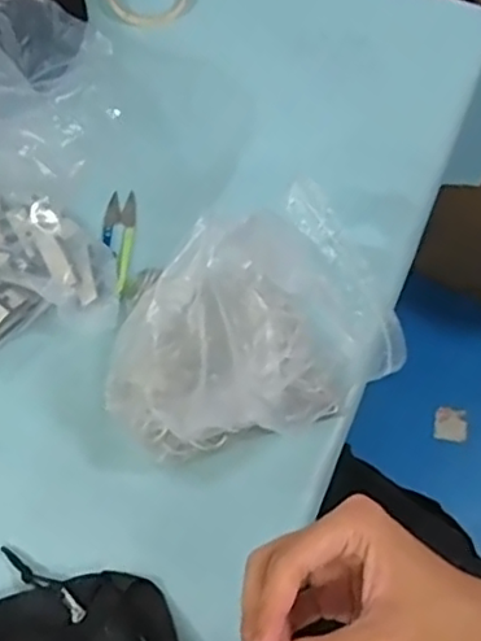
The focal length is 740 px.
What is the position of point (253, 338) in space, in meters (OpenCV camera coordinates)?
(0.009, 0.012, 0.492)

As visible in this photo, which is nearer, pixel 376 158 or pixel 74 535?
pixel 74 535

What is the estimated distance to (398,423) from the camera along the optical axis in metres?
1.366

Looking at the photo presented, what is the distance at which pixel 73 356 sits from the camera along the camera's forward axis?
622 mm

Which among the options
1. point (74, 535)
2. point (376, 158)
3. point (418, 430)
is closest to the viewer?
point (74, 535)

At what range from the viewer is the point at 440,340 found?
56.54 inches

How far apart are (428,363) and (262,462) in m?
0.918

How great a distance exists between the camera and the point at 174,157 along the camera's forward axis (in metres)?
0.749

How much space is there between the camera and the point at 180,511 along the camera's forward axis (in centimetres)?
54.6

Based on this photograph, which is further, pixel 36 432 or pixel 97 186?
pixel 97 186

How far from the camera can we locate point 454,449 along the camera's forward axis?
4.470ft

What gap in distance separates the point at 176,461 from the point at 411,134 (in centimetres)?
44.2

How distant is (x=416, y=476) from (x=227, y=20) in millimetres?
859

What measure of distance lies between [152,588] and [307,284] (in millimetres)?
255

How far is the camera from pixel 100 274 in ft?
2.048

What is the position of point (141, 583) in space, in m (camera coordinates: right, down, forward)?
(-0.069, 0.185, 0.520)

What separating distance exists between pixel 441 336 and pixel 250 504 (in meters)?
0.972

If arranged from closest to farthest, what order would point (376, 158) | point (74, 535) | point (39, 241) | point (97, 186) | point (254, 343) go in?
point (254, 343), point (74, 535), point (39, 241), point (97, 186), point (376, 158)

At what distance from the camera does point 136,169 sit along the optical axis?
725 mm

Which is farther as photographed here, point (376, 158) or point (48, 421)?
point (376, 158)

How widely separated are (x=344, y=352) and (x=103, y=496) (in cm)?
21.7

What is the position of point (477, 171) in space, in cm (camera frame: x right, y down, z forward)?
(35.4, -22.1, 109.7)

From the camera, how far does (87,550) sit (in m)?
0.536
